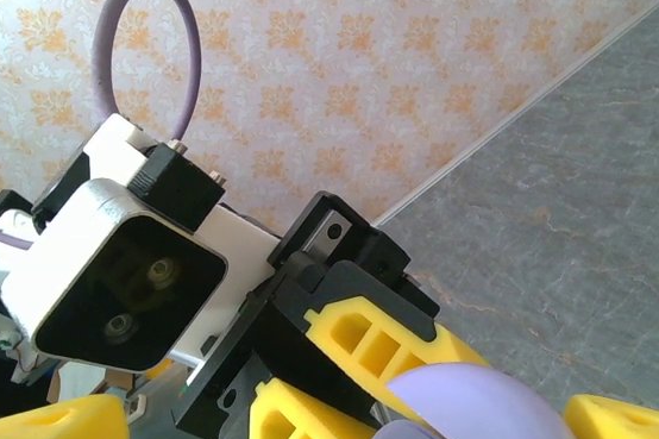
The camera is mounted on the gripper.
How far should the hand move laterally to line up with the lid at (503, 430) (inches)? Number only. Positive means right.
1.1
